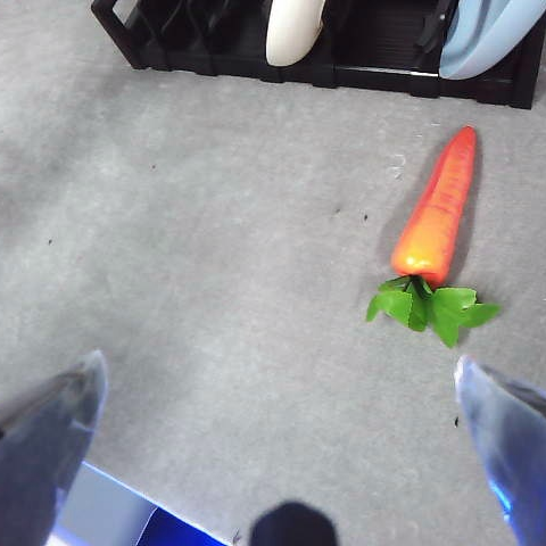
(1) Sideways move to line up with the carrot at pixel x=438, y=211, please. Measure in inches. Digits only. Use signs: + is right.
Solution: +4.3
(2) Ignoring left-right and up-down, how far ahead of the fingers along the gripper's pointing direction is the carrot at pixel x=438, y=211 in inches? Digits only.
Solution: 9.4
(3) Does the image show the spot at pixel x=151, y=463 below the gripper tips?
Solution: yes
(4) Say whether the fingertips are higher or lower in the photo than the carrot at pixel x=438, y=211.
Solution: lower
